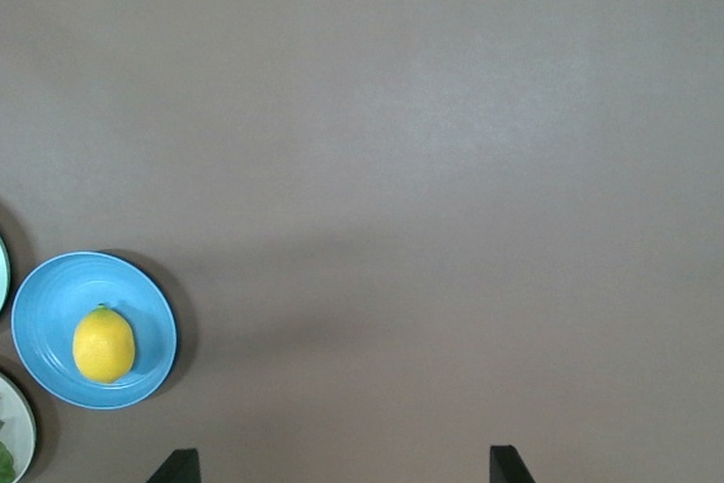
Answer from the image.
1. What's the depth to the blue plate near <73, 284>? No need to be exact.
approx. 24 inches
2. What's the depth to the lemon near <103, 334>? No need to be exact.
approx. 22 inches
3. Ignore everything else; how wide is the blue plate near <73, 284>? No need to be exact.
approx. 8 inches
